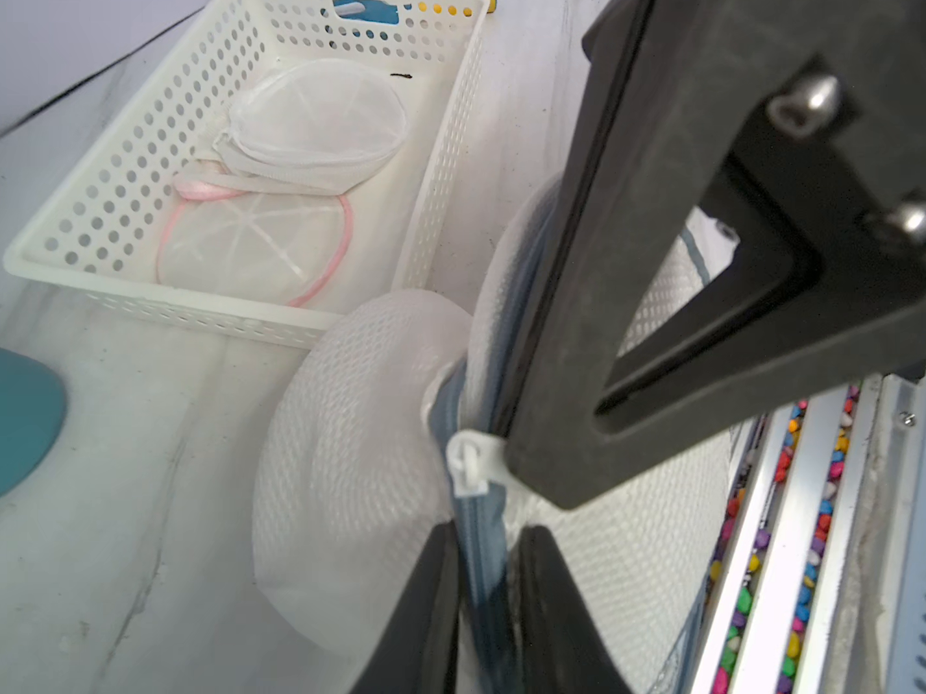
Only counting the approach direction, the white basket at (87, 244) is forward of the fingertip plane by 24 centimetres.
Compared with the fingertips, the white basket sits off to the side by 30 centimetres left.
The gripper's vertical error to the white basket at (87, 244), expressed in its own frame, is 2 centimetres down.
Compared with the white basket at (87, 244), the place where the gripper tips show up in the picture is lower.
